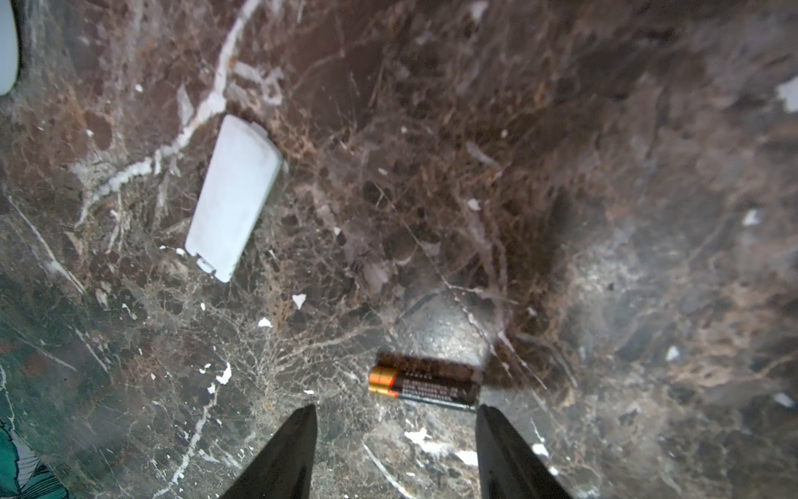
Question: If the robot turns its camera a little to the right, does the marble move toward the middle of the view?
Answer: yes

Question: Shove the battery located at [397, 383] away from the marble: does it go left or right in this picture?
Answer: left

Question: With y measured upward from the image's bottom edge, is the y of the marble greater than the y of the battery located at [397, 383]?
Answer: yes

